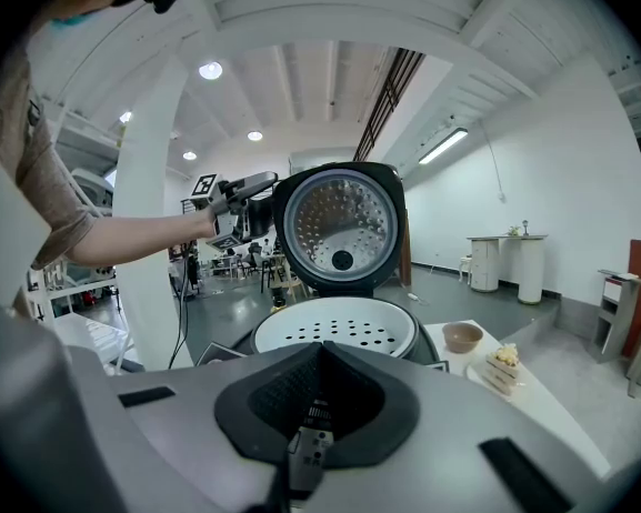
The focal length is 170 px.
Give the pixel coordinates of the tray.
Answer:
(331, 329)

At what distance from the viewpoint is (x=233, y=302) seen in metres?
2.777

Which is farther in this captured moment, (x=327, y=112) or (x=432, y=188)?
(x=327, y=112)

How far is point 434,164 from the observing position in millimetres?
2949

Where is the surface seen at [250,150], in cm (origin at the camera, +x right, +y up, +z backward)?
(-308.0, 465.6, -640.0)

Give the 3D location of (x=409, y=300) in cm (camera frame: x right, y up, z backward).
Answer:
(116.1, -57.3, -199.3)

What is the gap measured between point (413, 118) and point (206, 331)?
3789mm

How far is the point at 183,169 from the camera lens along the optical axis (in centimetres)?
619.9

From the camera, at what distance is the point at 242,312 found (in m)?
2.288

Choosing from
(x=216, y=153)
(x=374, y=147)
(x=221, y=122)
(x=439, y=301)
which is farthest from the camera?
(x=216, y=153)

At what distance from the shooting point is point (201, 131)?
5128 mm

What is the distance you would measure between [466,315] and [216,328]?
9.363 feet

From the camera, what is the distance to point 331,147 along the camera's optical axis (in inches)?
257.55

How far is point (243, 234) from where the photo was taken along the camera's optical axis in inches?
13.23

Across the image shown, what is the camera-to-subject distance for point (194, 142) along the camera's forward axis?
558.1cm

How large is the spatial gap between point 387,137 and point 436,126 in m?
0.843

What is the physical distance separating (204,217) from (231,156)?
838.2cm

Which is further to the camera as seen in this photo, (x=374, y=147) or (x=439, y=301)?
(x=374, y=147)
